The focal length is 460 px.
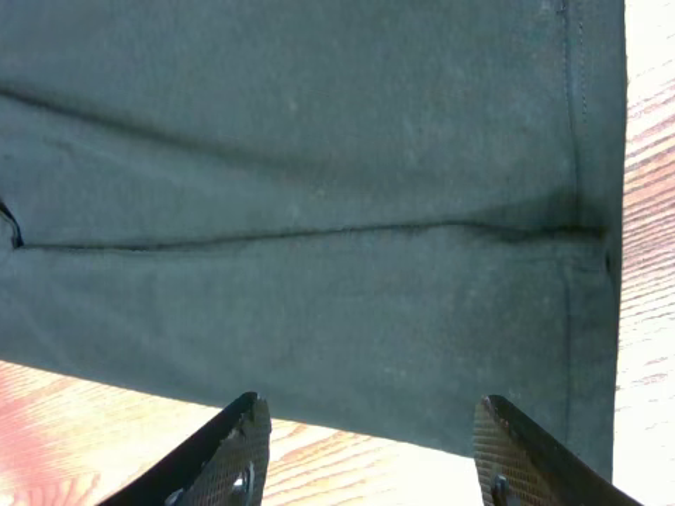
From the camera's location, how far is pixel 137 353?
33.9 centimetres

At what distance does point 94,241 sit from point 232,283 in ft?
0.379

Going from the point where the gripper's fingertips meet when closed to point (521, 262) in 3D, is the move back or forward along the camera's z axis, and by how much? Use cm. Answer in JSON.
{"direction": "forward", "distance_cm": 9.8}

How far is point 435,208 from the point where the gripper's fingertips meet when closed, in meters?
0.128

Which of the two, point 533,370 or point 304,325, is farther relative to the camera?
point 304,325

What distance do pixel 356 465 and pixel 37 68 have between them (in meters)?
0.314

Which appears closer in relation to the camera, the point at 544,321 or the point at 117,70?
the point at 544,321

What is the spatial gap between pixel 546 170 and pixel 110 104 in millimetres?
243

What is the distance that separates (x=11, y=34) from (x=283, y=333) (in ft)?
0.820

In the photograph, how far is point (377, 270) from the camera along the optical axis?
227 mm

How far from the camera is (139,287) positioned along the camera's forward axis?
0.314 meters

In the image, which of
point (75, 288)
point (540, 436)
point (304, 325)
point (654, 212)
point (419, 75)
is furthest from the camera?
point (75, 288)

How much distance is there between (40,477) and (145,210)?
1.197 feet

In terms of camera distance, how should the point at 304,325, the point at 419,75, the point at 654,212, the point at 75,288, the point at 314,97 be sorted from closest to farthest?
the point at 654,212
the point at 419,75
the point at 314,97
the point at 304,325
the point at 75,288

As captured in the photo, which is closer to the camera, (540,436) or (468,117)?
(540,436)

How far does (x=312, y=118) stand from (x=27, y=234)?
0.262m

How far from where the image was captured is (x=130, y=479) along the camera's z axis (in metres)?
0.401

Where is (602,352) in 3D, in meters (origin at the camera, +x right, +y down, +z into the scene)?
(0.115, 0.043, 0.188)

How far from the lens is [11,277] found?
381 millimetres

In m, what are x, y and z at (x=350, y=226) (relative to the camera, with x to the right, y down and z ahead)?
(0.007, -0.013, 0.227)

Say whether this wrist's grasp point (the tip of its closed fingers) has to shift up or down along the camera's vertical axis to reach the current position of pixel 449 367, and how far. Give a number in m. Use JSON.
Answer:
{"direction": "down", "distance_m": 0.023}

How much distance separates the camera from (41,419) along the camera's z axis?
0.438m

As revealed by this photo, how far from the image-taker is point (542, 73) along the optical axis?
6.60 inches

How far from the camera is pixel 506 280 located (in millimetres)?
198

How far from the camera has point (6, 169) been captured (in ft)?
1.117

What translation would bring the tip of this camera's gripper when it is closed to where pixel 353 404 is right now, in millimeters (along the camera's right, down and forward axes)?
(3, 52, 166)

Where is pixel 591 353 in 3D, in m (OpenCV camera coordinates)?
(0.111, 0.044, 0.191)
